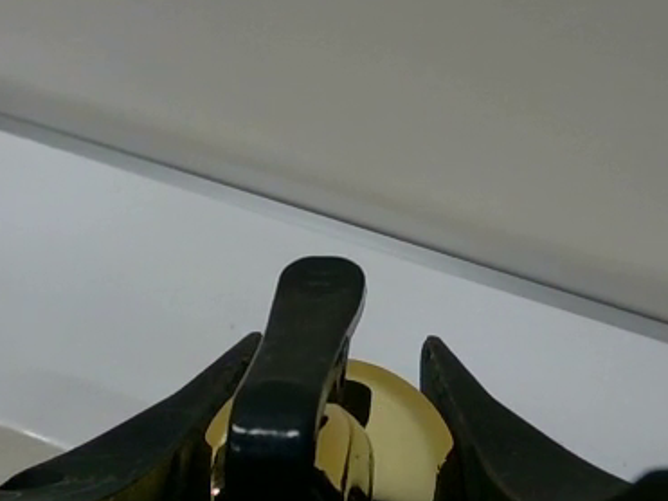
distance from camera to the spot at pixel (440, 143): 474 millimeters
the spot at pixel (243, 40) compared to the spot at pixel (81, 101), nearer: the spot at pixel (243, 40)
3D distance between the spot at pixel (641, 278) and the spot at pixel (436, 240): 158 millimeters
